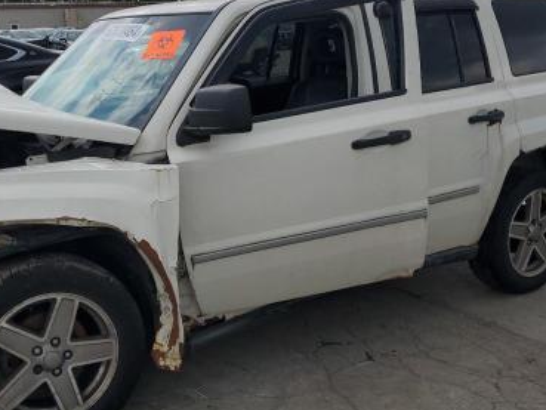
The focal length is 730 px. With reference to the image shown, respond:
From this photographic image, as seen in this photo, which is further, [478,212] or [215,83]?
[478,212]

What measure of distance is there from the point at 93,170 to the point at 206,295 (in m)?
0.80

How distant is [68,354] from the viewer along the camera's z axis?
3032 mm

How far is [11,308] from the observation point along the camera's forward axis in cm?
285

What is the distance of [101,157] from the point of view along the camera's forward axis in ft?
10.4

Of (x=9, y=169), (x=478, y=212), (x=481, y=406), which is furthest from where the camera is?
(x=478, y=212)

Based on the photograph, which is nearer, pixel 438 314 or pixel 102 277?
pixel 102 277

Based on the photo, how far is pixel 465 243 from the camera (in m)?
4.31

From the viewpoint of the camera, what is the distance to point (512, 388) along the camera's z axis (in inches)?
142

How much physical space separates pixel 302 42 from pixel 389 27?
0.56 meters

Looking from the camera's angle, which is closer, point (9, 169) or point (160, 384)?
point (9, 169)

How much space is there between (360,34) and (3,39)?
8.08 metres

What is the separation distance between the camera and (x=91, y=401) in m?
3.12

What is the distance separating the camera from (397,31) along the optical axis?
3.76m

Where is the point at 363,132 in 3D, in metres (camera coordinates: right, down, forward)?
(0.43, -0.35, 3.56)

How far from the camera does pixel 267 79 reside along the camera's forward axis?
4.21m

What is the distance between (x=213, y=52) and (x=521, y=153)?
6.71 ft

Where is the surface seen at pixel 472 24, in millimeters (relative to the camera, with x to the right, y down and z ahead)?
(1128, -1024, 4243)

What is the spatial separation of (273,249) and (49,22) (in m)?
60.0

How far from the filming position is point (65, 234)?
294 centimetres

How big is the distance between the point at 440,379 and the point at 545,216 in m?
1.52

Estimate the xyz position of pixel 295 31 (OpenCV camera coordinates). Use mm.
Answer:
(121, -967, 4101)

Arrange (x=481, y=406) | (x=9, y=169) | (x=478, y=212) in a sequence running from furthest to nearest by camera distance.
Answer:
(x=478, y=212) > (x=481, y=406) > (x=9, y=169)
